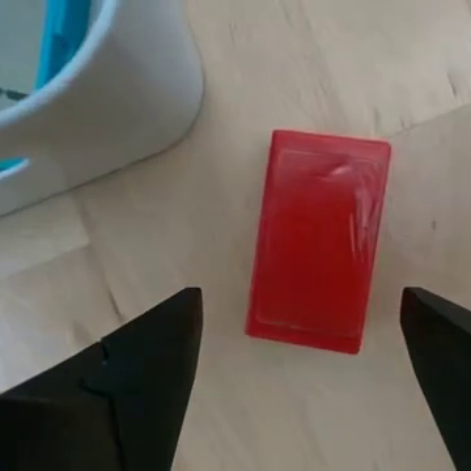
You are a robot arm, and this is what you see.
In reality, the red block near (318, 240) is 3 centimetres wide.
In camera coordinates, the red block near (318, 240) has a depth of 11 centimetres.
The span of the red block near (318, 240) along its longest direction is 6 centimetres.
